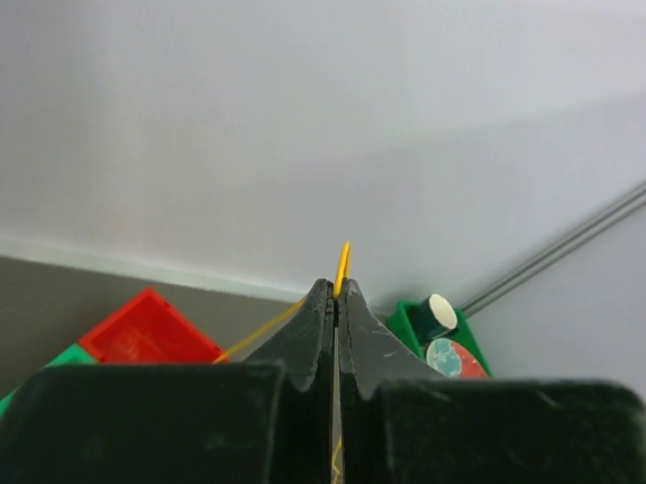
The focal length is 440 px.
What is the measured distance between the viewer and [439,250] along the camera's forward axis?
0.905 m

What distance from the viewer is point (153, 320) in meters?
0.603

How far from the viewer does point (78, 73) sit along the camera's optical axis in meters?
0.447

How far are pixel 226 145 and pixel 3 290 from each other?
1.086 feet

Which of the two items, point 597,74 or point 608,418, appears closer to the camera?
point 608,418

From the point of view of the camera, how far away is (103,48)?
0.434m

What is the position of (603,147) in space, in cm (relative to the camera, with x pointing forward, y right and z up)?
(76.3, 50.3, 16.9)

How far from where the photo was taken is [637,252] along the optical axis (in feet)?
2.902

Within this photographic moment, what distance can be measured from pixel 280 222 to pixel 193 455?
2.241 feet

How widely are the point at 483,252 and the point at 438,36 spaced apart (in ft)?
1.845

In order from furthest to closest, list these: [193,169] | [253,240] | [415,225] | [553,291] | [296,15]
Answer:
[553,291]
[415,225]
[253,240]
[193,169]
[296,15]

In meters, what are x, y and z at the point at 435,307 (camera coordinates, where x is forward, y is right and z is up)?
(0.937, 0.241, -0.139)

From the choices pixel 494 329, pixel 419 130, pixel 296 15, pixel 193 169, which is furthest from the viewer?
pixel 494 329

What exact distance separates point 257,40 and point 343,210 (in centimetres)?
32.2

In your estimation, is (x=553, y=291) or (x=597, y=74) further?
(x=553, y=291)

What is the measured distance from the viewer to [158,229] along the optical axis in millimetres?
653

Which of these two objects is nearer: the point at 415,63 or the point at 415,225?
the point at 415,63

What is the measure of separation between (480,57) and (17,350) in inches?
26.37

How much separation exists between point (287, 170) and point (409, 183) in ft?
0.694

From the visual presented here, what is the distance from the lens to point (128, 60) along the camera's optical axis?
448 millimetres

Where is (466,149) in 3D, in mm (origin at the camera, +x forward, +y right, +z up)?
(681, 226, 145)

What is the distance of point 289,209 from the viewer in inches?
27.08

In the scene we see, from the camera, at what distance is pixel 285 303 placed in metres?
0.837
